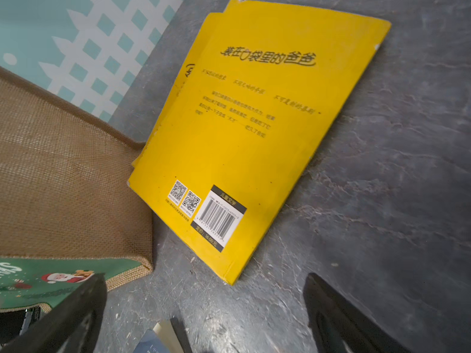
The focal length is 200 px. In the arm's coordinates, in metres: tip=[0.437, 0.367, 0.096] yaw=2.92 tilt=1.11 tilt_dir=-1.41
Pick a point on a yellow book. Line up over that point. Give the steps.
Yellow book: pixel (283, 60)
Going straight down, the gripper lands at: (268, 292)
Error right in the image ≈ 0.054 m
Error up in the image ≈ 0.155 m
Image right, in the arm's axes = (cos(yaw), sin(yaw)) = (cos(2.92), sin(2.92)) = (-0.976, 0.220)
Image up, in the arm's axes = (-sin(yaw), cos(yaw)) = (-0.220, -0.976)
Move = error right × image right + error up × image up = 0.054 × (-0.976, 0.220) + 0.155 × (-0.220, -0.976) = (-0.087, -0.139) m
Goal = tip + move = (0.437, 0.367) + (-0.087, -0.139) = (0.350, 0.228) m
Distance to move = √((-0.087)² + (-0.139)²) = 0.164 m
Lined up before moving (within 0.02 m)? 0.164 ≥ 0.02, so no
